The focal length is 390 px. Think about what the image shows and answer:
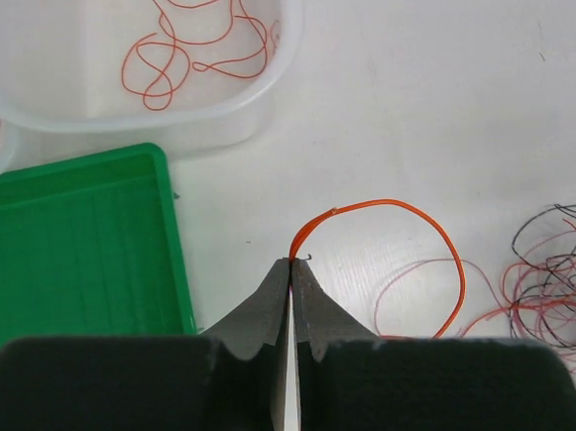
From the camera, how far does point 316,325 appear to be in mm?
83

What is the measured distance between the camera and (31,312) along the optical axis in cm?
42.7

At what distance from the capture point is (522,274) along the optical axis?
17.29 inches

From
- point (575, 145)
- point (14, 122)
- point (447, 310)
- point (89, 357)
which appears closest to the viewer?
point (89, 357)

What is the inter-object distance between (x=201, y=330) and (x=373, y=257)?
0.675 ft

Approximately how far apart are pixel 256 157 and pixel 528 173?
32.6cm

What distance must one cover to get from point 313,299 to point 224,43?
0.46 meters

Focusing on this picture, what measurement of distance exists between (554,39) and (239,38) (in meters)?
0.40

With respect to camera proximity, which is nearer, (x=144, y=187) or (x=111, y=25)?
(x=144, y=187)

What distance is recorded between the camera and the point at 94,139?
400mm

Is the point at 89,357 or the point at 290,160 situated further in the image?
the point at 290,160

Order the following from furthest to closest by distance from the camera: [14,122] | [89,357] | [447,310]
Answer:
[447,310] > [14,122] > [89,357]

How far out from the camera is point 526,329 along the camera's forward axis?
0.43m

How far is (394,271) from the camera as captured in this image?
437mm

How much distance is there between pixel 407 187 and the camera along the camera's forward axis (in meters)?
0.46

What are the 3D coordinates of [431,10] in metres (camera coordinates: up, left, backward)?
(0.262, -0.182, -0.497)

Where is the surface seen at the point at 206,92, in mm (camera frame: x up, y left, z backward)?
(148, 100, -470)

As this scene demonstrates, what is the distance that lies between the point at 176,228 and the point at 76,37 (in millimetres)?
282

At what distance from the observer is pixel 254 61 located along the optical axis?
47.6 cm

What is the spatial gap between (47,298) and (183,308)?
17.8 centimetres

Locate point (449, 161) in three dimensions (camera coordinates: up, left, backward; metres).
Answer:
(0.063, -0.190, -0.462)

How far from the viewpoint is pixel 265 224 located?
447 mm

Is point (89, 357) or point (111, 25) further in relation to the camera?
point (111, 25)
